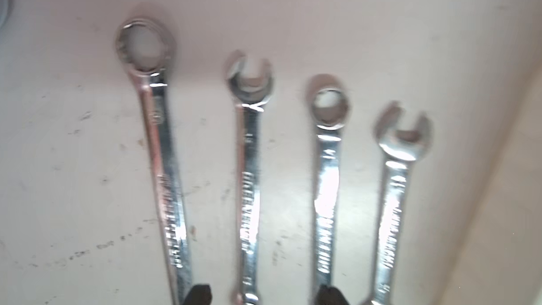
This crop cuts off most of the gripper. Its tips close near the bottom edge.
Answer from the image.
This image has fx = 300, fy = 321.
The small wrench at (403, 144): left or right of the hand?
right
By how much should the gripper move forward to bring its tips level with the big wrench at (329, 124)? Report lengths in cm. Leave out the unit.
10
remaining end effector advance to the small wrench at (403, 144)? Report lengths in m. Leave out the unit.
0.09
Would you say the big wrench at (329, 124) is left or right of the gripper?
right
